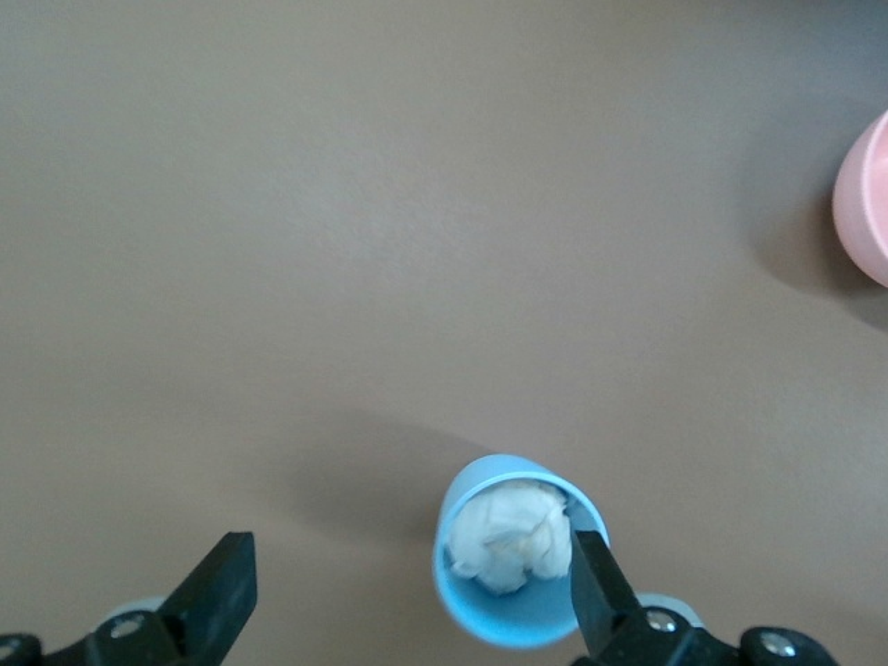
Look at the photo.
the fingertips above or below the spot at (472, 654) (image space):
Above.
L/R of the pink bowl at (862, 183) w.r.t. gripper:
Right.
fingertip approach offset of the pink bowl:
6.0 in.
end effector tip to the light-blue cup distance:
5.4 in.
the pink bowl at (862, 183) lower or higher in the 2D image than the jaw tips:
Higher.
